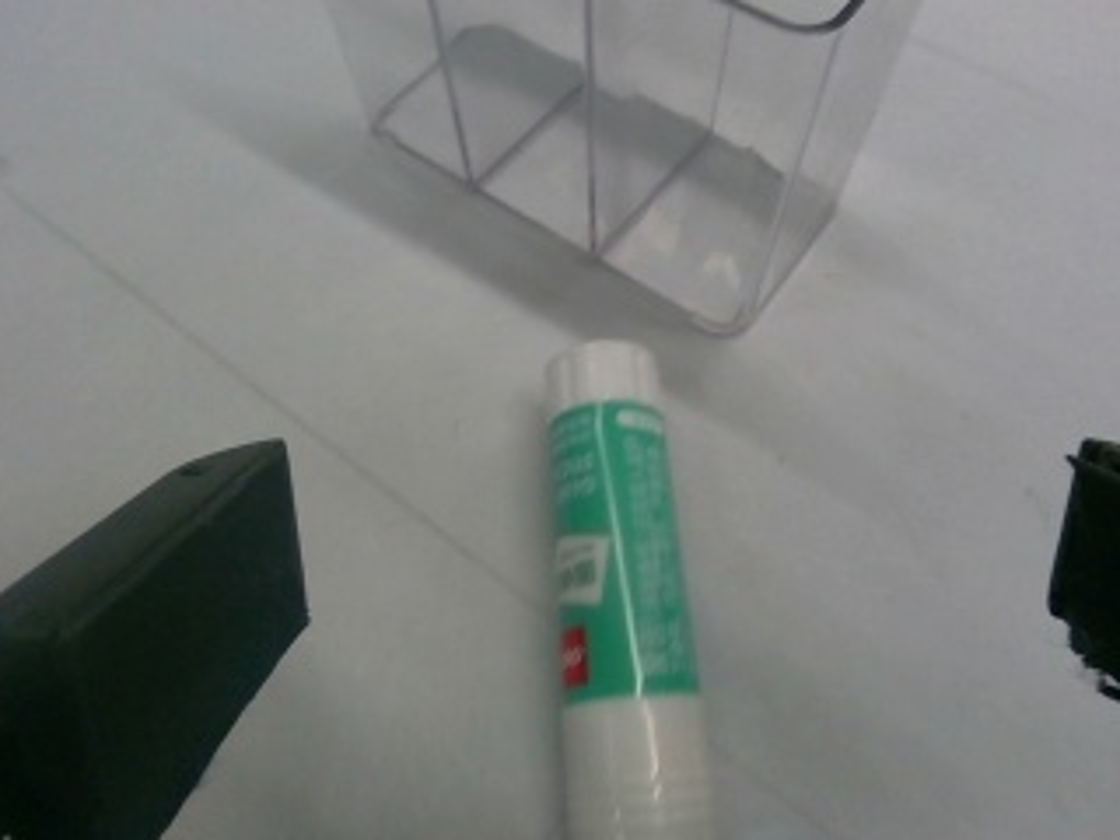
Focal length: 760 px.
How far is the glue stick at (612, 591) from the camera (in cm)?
13.9
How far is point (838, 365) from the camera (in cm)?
18.5
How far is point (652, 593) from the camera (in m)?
0.137
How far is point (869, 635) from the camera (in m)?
0.157
